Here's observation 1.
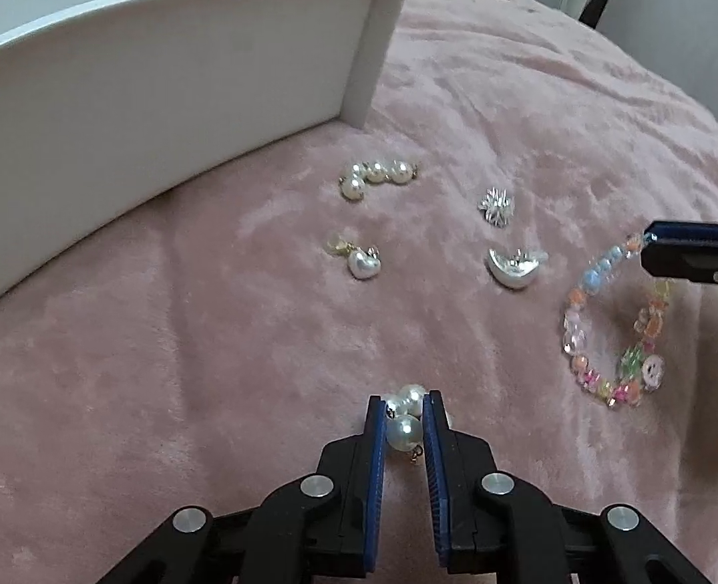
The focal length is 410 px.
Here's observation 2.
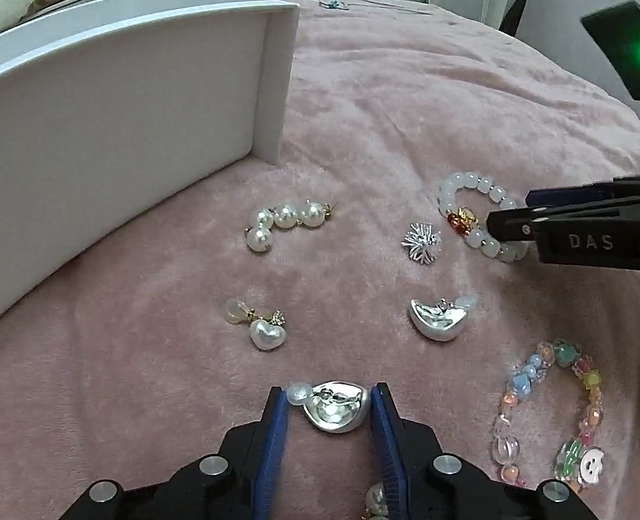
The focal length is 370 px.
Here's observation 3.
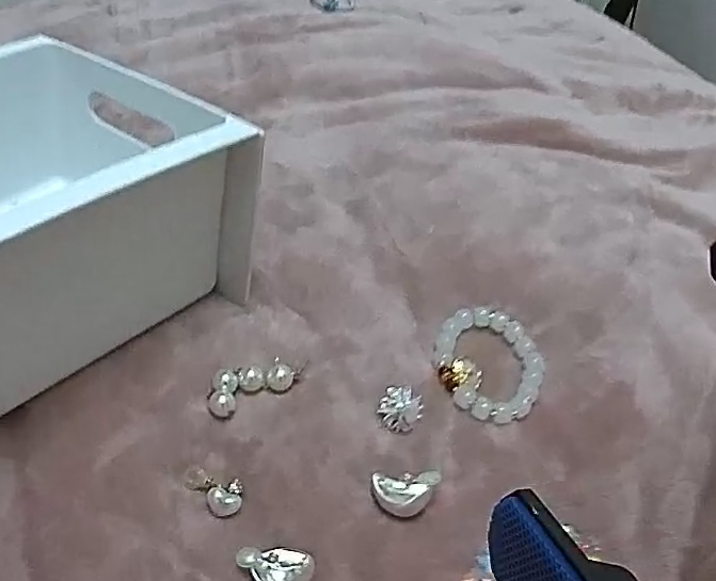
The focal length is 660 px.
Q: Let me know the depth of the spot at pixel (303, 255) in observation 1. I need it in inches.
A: Approximately 7 inches.
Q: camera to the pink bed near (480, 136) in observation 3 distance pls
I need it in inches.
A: Approximately 19 inches.
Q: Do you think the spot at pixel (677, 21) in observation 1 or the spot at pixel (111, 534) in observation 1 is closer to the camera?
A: The spot at pixel (111, 534) in observation 1.
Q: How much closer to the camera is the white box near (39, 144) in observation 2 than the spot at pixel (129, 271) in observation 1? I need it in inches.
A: 2 inches.
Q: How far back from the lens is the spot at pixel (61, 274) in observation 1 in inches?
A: Approximately 5 inches.
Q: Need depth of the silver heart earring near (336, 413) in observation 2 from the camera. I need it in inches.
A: Approximately 5 inches.
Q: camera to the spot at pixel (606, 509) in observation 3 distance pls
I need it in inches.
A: Approximately 10 inches.
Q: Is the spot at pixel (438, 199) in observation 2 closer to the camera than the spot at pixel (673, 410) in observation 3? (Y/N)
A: Y.
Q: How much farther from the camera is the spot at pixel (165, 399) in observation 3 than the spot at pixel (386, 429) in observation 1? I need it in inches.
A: 6 inches.
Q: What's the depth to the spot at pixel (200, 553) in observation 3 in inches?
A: Approximately 9 inches.
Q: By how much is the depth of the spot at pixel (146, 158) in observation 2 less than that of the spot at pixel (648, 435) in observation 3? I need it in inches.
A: 6 inches.
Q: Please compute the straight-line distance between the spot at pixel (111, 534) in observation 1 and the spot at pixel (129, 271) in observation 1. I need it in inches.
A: Approximately 4 inches.
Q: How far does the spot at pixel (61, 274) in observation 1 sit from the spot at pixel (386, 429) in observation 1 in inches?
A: Approximately 6 inches.
